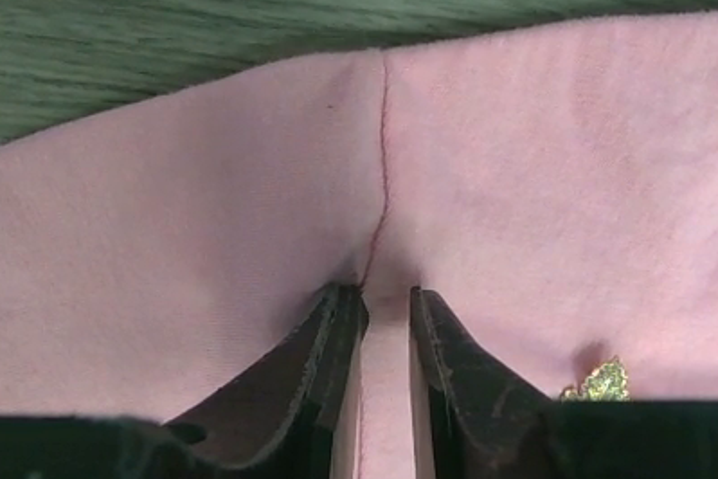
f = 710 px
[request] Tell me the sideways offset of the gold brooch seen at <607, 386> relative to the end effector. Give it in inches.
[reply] right: 2.3 inches
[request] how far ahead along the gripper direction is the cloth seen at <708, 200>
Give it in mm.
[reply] about 32 millimetres
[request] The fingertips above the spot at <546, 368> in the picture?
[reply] yes
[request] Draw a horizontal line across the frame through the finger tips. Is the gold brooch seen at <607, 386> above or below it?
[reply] below
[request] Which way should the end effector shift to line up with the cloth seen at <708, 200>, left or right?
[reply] right
